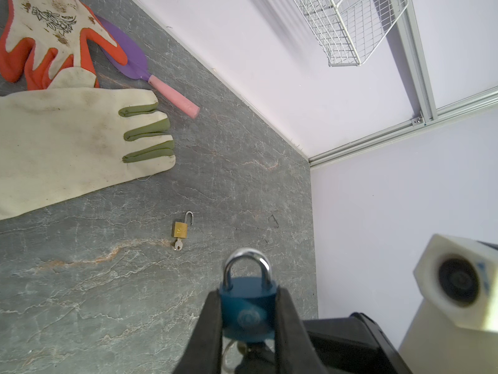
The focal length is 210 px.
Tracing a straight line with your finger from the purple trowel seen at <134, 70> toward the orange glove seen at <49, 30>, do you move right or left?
Left
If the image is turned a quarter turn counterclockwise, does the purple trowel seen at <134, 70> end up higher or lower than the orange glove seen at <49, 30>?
Higher
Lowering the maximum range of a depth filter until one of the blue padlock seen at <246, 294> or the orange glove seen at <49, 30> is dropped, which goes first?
The orange glove
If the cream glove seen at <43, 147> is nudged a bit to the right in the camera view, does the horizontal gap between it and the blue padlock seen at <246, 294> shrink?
Yes
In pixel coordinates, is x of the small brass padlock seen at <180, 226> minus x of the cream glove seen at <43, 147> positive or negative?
Positive
